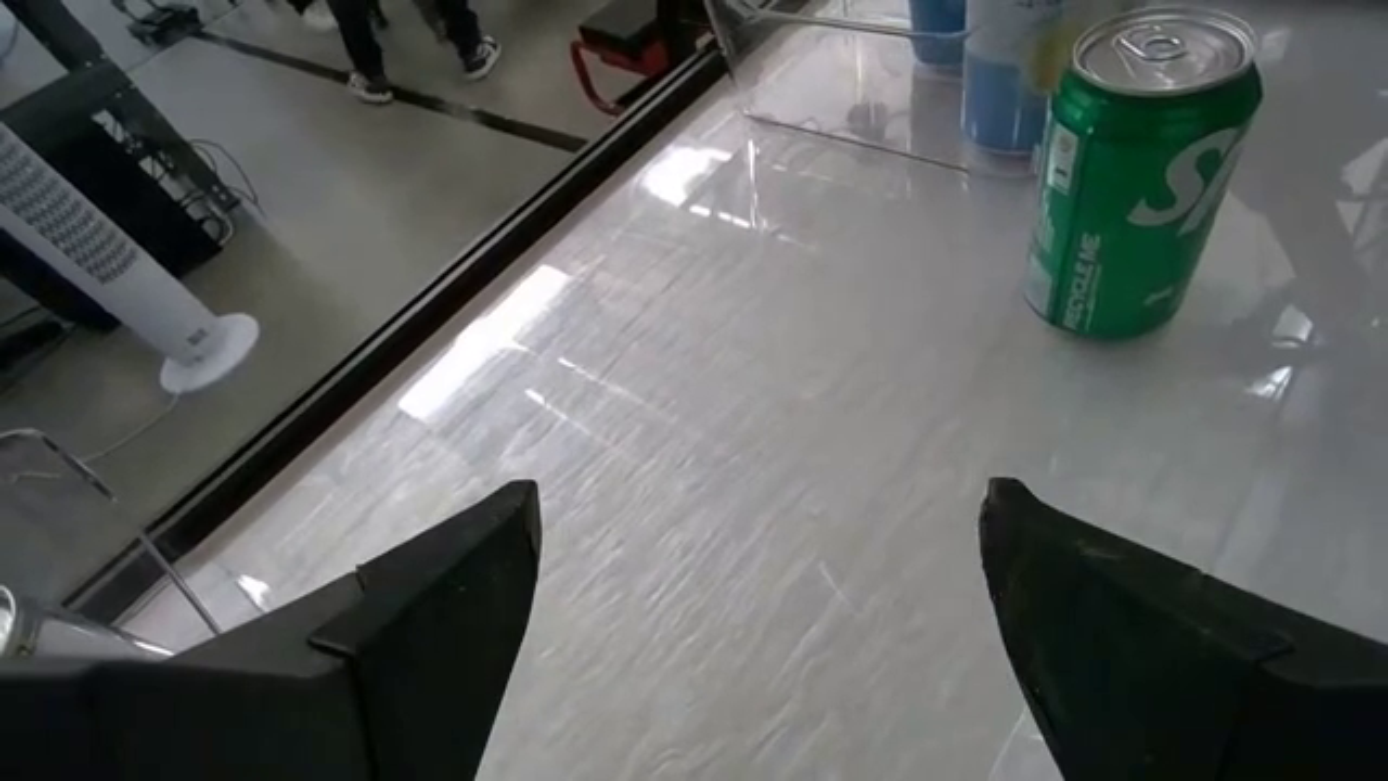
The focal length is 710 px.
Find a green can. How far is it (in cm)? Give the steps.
Pixel: (1135, 176)
Edge pixels: (1043, 133), (1222, 200)
Size in pixels = √((1222 − 1043)² + (200 − 133)²) = 191 px
Actual size ≈ 6.7 cm
Depth = focal length × actual size ÷ size in pixels = 710 × 6.7 ÷ 191 = 24.9 cm
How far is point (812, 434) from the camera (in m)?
0.327
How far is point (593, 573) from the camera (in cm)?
31.1
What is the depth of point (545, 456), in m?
0.359
